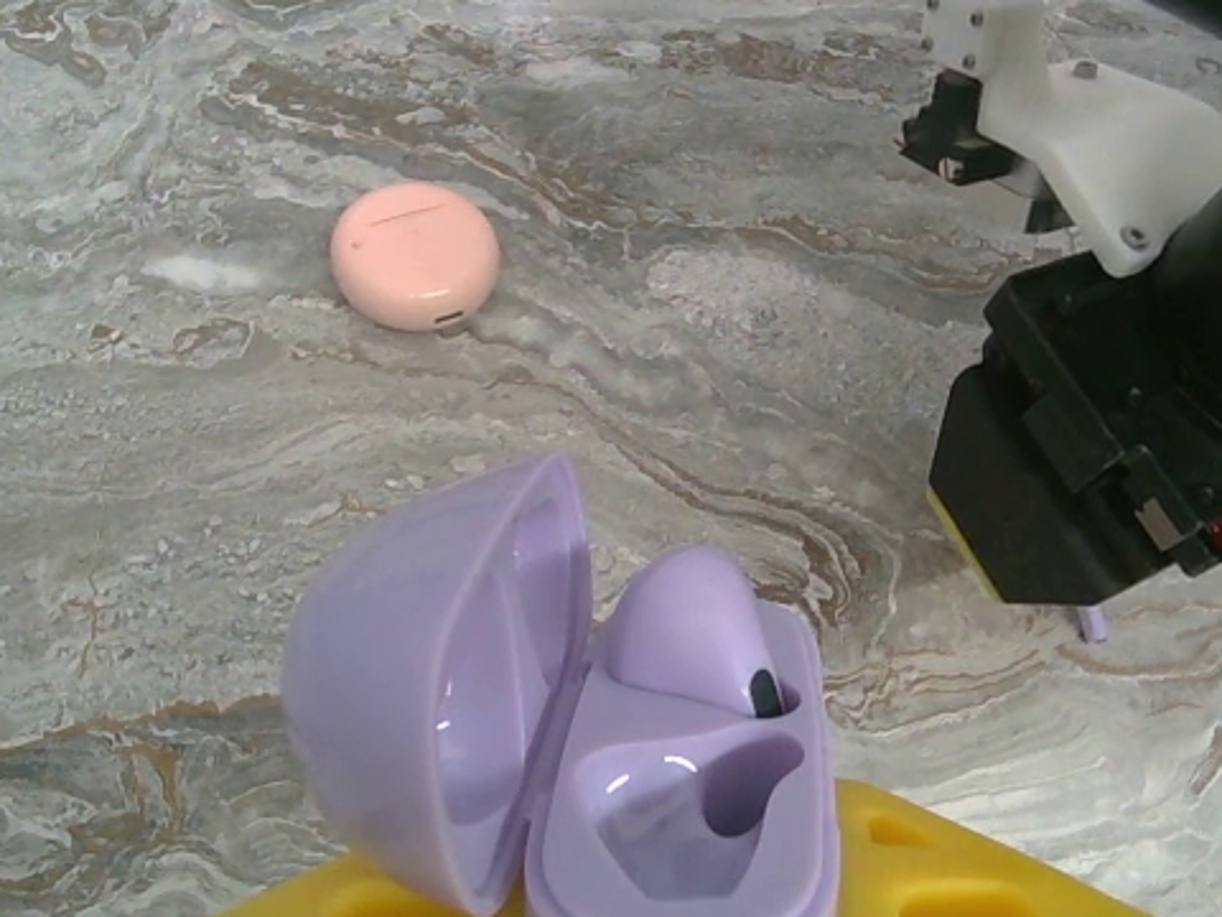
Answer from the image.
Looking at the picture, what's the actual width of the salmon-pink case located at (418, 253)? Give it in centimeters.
approximately 4.8 centimeters
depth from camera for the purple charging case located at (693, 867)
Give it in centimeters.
approximately 6.8 centimeters
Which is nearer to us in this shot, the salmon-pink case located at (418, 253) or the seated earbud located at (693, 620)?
the seated earbud
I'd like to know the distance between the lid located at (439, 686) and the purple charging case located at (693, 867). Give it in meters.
approximately 0.022 meters
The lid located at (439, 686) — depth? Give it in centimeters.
approximately 6.3 centimeters
